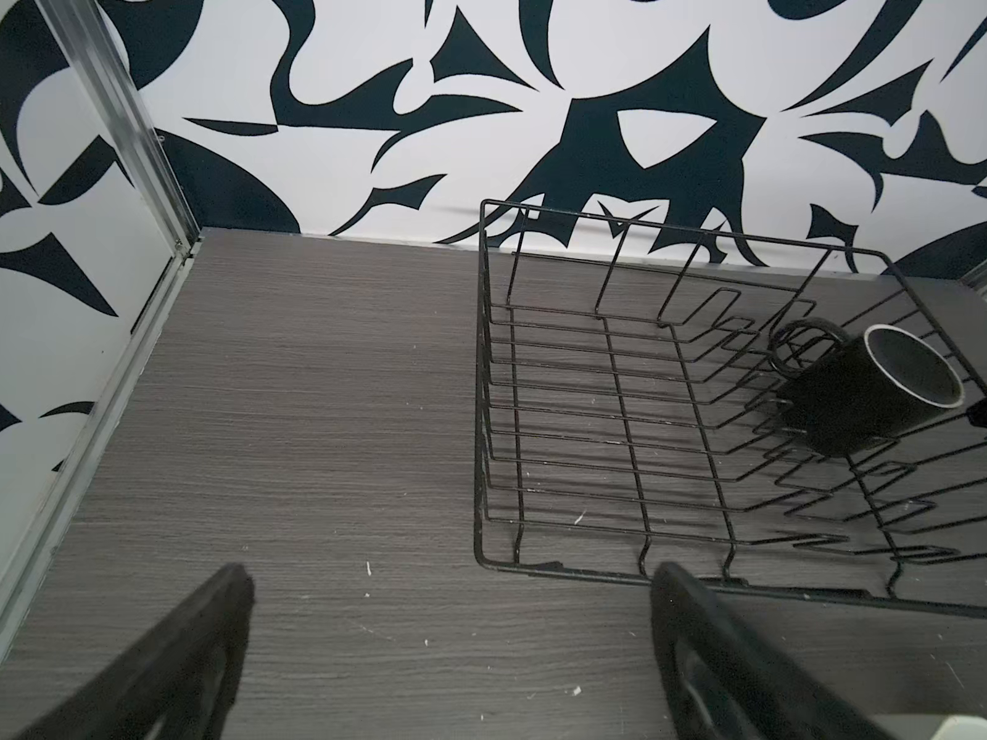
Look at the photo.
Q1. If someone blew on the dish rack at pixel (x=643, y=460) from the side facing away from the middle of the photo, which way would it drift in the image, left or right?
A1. left

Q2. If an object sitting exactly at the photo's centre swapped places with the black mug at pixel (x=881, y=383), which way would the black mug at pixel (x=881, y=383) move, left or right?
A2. left

